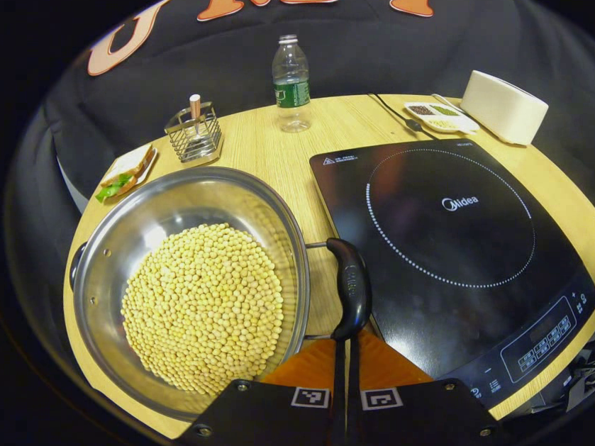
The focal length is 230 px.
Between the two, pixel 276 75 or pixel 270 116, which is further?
pixel 270 116

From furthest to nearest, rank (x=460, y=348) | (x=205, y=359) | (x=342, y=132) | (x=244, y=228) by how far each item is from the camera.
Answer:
(x=342, y=132) → (x=244, y=228) → (x=205, y=359) → (x=460, y=348)

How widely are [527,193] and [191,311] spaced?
0.41 metres

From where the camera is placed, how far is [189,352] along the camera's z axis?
0.16 m

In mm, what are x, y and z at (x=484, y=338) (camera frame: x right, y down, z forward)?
(129, 99, 99)

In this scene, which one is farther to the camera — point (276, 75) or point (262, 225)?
point (276, 75)

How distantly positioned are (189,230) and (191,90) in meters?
0.50

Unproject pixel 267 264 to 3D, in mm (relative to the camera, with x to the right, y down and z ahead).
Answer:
(-30, 44, 208)

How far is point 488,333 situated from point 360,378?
0.12 m

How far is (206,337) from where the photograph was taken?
170mm

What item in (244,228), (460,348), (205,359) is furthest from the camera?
(244,228)

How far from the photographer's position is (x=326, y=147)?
0.34 m

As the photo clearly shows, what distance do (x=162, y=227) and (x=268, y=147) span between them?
223 millimetres

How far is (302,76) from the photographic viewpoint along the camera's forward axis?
0.30m

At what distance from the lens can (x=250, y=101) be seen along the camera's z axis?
0.53 meters

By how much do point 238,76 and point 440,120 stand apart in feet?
1.67

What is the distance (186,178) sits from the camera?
22.9 cm

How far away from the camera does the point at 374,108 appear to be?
43.0cm

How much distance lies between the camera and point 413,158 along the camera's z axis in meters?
0.23

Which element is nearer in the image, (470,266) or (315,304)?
(470,266)

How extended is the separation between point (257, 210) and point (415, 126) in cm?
31.5

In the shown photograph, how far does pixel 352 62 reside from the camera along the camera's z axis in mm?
431

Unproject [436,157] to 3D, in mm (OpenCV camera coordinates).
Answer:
(165, -94, 224)
